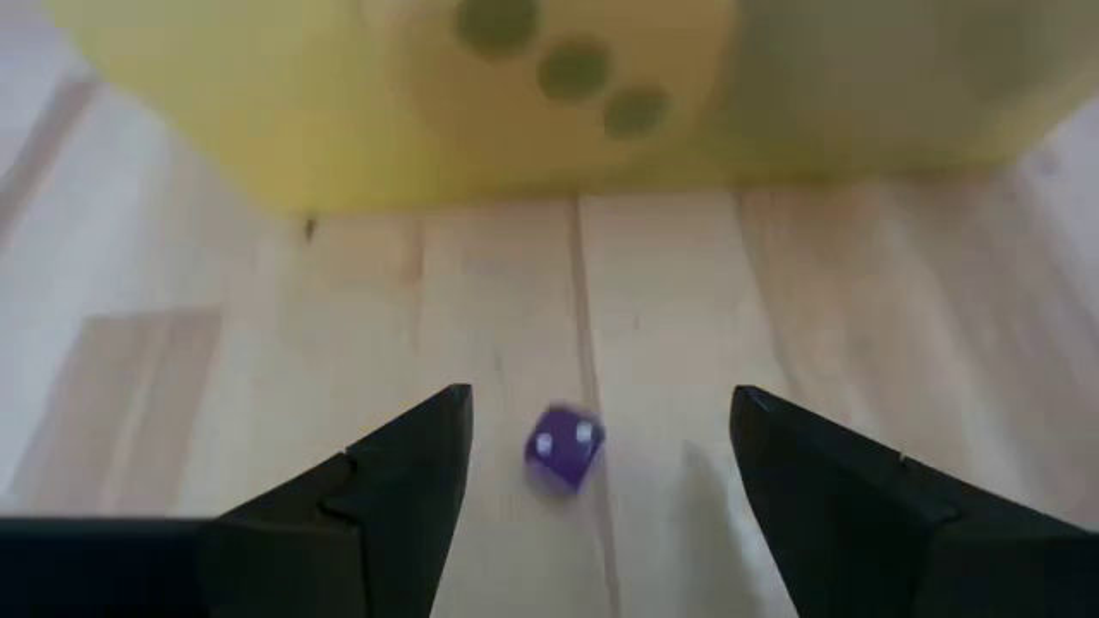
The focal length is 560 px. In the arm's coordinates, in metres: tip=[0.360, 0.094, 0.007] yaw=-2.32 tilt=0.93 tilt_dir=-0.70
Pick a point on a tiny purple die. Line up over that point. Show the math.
Tiny purple die: at (565, 450)
Spot straight below the gripper: (604, 420)
Error right in the image ≈ -0.008 m
Error up in the image ≈ -0.007 m
Image right, in the arm's axes = (cos(yaw), sin(yaw)) = (cos(-2.32), sin(-2.32)) = (-0.681, -0.732)
Image up, in the arm's axes = (-sin(yaw), cos(yaw)) = (0.732, -0.681)
Move = error right × image right + error up × image up = -0.008 × (-0.681, -0.732) + (-0.007) × (0.732, -0.681) = (0.000, 0.011) m
New position = tip + move = (0.360, 0.094) + (0.000, 0.011) = (0.360, 0.105) m
Distance to move = √(0.000² + 0.011²) = 0.011 m
Lined up before moving (within 0.02 m)? 0.011 < 0.02, so yes
